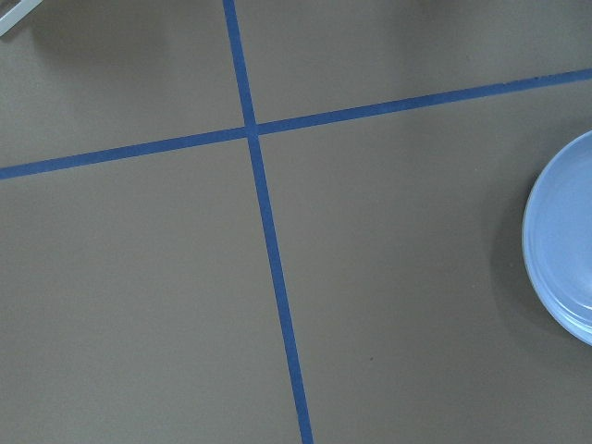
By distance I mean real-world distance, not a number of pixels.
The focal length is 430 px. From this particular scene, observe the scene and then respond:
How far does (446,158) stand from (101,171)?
11.90 inches

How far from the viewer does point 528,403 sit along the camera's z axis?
1.257ft

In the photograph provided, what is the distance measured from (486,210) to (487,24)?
16.9cm

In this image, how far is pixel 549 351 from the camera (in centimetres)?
38.5

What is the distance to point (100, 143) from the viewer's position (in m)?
0.370

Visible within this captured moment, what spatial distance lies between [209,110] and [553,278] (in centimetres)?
33.9

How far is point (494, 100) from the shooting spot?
0.388m

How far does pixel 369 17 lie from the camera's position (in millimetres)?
385

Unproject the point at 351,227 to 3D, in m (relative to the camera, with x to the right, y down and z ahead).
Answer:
(0.048, 0.002, 0.379)

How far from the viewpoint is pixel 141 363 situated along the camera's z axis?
36.7 centimetres

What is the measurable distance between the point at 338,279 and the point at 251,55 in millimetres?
211

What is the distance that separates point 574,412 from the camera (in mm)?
385

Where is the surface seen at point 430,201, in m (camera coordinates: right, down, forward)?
(0.119, -0.021, 0.383)

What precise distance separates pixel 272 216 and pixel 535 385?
0.279 metres

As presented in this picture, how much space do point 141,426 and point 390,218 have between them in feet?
0.917

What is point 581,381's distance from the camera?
0.386m

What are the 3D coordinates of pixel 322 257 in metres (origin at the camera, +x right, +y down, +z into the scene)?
(0.023, 0.029, 0.377)

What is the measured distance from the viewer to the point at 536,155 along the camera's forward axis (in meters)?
0.389
